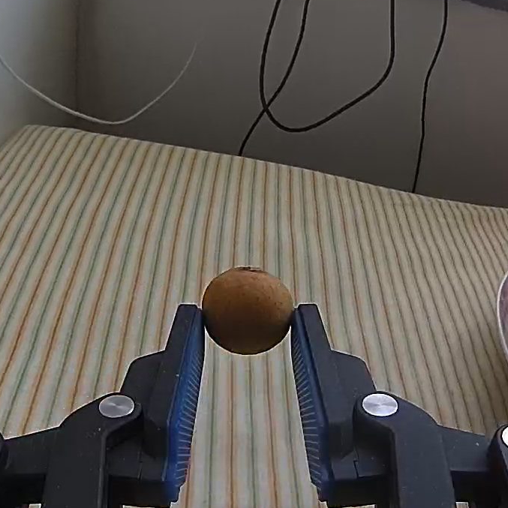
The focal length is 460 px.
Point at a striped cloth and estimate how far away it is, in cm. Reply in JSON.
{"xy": [58, 268], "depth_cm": 24.9}
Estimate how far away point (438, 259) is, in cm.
31.5
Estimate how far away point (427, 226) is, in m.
0.34
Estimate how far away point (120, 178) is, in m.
0.33
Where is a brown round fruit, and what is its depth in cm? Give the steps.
Pixel: (246, 305)
Edges: (202, 310), (292, 310)
Span in the image = 292 - 202 = 90 px
True span ~ 2.3 cm
Distance from the camera = focal length * true span / span in the image = 460 * 2.3 / 90 = 11.8 cm
